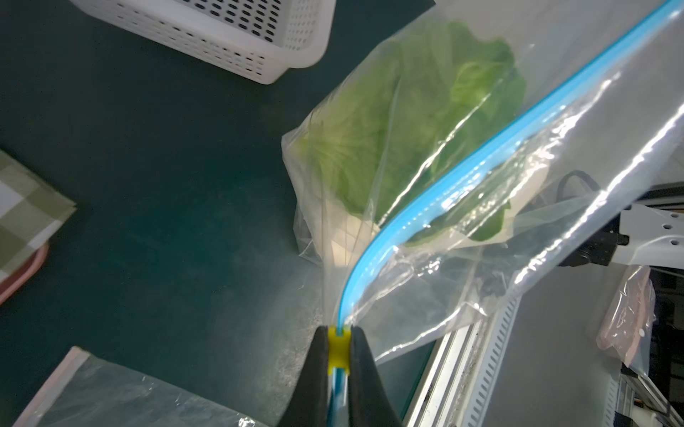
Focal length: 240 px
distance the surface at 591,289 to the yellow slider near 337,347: 0.757 m
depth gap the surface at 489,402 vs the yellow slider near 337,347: 0.298 m
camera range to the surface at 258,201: 0.277 m
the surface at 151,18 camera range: 0.206 m
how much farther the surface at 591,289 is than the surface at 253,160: 0.269 m
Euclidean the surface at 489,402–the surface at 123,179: 0.572 m
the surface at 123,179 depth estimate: 0.229 m
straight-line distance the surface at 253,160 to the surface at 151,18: 0.141 m
